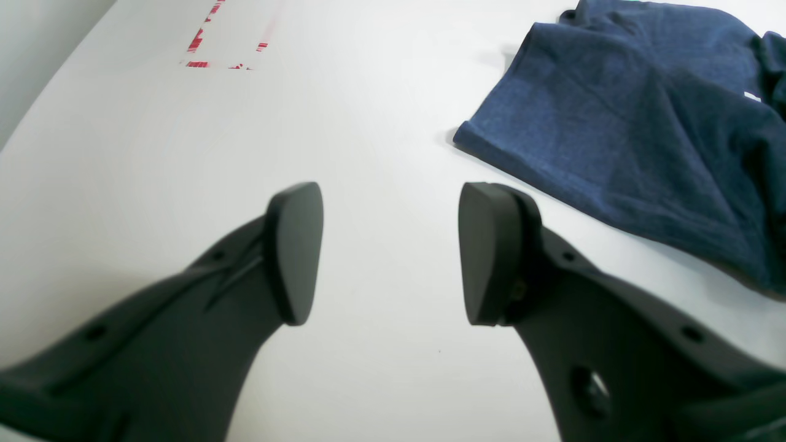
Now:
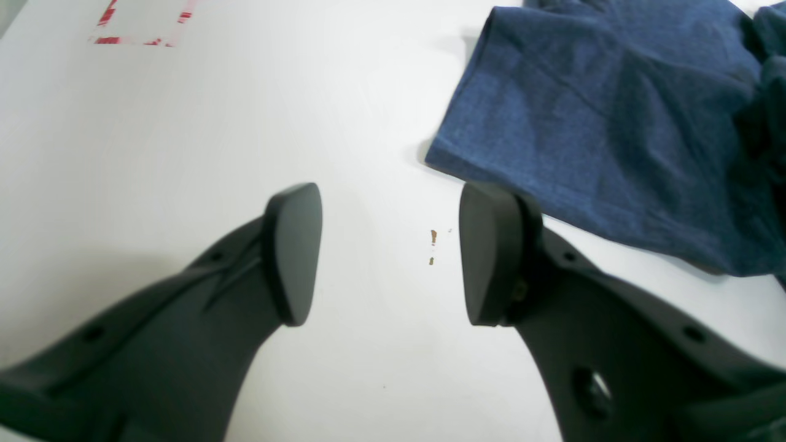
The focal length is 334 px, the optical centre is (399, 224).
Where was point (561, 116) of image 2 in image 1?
[587, 117]
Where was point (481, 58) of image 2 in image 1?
[518, 67]
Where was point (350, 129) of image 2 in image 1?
[401, 122]
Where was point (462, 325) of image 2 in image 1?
hidden
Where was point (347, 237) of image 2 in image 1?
[394, 207]
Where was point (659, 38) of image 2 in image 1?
[681, 55]
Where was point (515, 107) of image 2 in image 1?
[545, 109]
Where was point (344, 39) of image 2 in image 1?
[398, 50]
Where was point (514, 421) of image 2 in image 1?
hidden
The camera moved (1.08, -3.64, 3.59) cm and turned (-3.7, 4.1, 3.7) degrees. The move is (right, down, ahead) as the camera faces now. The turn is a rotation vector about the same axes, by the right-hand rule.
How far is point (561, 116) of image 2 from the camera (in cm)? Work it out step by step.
Match in image 1: (587, 117)
Lens distortion: small
Corrected for the turn = (587, 117) rotated by (3.7, -4.1, -3.7) degrees = (553, 86)
Shift in y = 86 − 116 = -30 px
Pixels from centre = 86 − 224 = -138 px
Depth = (focal length × move down − pixels from centre × move ahead) ÷ shift = (334 × (-3.64) − (-138) × 3.59) ÷ (-30) = (-1215.76 − (-495.42)) ÷ (-30) = -720.34 ÷ (-30) = 24.0 cm
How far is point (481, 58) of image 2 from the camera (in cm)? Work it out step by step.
Match in image 1: (518, 67)
Lens distortion: small
Corrected for the turn = (518, 67) rotated by (3.7, -4.1, -3.7) degrees = (484, 37)
Shift in y = 37 − 58 = -21 px
Pixels from centre = 37 − 224 = -187 px
Depth = (focal length × move down − pixels from centre × move ahead) ÷ shift = (334 × (-3.64) − (-187) × 3.59) ÷ (-21) = (-1215.76 − (-671.33)) ÷ (-21) = -544.43 ÷ (-21) = 25.9 cm
